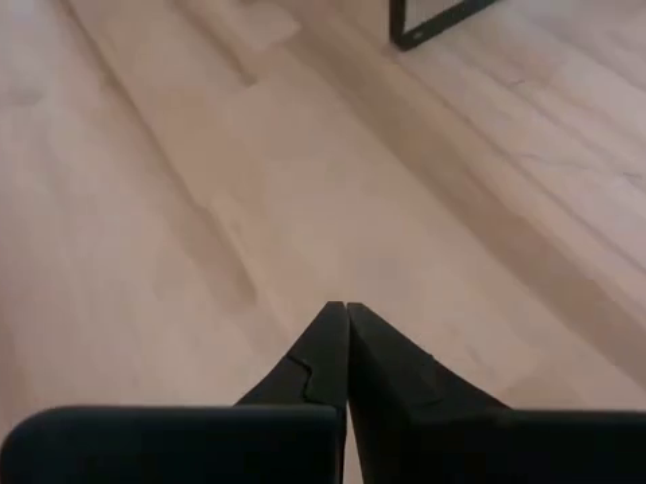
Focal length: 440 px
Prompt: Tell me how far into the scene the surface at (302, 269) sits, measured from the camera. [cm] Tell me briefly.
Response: About 23.4 centimeters.

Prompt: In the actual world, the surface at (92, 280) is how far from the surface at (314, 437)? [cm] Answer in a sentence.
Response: I'd say 24.7 centimeters.

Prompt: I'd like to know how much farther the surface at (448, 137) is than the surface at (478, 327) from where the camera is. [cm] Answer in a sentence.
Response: That's about 5.3 centimeters.

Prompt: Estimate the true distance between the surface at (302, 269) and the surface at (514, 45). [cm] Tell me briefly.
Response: Around 21.0 centimeters.

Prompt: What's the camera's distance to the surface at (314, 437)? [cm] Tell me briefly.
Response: About 3.4 centimeters.

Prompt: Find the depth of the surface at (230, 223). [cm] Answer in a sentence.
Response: It's roughly 25.1 centimeters from the lens.

